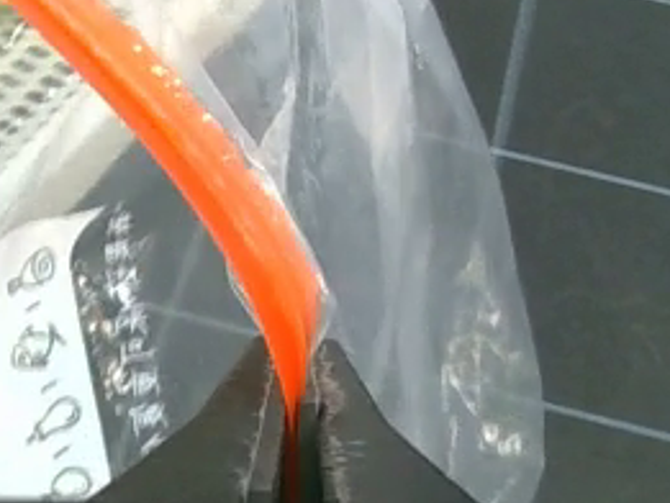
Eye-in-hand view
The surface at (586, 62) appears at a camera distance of 45.6 centimeters.
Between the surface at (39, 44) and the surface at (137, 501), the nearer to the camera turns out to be the surface at (137, 501).
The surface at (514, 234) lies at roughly 41.2 centimeters from the camera.
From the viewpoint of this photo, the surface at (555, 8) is 47.1 centimeters away.
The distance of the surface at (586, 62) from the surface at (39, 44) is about 24.3 centimeters.
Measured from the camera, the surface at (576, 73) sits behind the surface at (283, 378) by 32.9 centimeters.
